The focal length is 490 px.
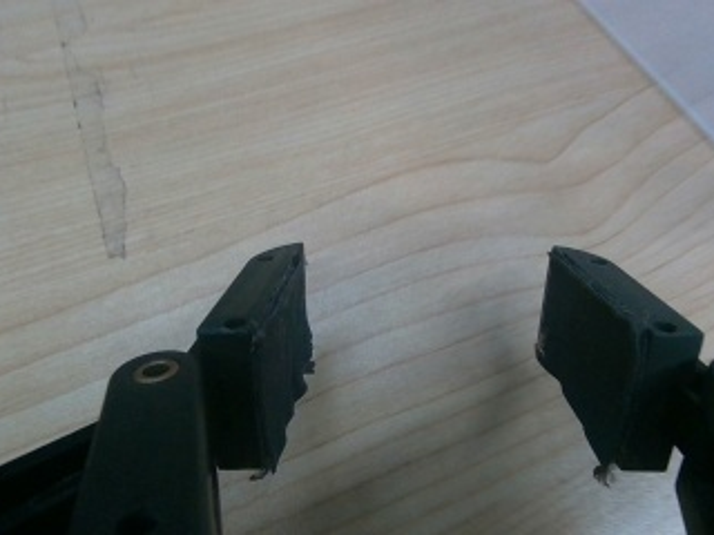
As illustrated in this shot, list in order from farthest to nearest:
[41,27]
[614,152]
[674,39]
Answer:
1. [41,27]
2. [674,39]
3. [614,152]

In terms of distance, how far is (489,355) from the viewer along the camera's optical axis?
11.3cm

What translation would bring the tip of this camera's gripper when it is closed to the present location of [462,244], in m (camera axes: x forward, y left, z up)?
(0.015, -0.013, 0.014)

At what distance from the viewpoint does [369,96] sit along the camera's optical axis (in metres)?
0.154

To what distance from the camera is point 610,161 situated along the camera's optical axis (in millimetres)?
137

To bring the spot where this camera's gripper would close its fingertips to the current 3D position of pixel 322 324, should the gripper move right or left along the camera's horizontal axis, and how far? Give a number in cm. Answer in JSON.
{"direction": "left", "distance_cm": 2.4}

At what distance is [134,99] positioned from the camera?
16.0 centimetres

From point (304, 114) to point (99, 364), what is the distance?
9.1cm

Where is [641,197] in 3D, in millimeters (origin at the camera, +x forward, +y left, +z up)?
(130, -79, 20)

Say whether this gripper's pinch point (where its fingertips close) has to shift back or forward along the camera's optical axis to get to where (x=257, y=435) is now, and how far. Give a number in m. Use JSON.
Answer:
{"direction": "back", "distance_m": 0.039}

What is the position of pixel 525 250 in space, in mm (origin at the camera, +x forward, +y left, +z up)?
(125, -44, 4)

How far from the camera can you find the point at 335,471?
0.340 feet

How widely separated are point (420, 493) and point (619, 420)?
1.80 inches

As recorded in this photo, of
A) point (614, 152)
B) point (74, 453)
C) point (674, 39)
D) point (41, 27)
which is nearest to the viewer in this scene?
point (74, 453)

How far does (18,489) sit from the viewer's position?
0.207ft

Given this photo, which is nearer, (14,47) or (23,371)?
(23,371)

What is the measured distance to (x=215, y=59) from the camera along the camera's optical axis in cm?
16.7

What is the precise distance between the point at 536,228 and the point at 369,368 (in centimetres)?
5.9

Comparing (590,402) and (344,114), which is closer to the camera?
(590,402)

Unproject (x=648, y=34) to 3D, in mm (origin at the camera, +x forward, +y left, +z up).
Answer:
(160, -100, 80)

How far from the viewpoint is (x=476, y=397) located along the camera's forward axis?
109mm

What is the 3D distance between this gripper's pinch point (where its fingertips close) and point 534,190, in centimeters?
5.0

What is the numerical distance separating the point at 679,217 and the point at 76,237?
16.5cm

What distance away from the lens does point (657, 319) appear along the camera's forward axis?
0.229 feet

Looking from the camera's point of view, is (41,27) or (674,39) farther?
(41,27)

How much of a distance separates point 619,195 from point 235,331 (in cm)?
11.3

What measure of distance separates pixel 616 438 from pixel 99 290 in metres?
0.122
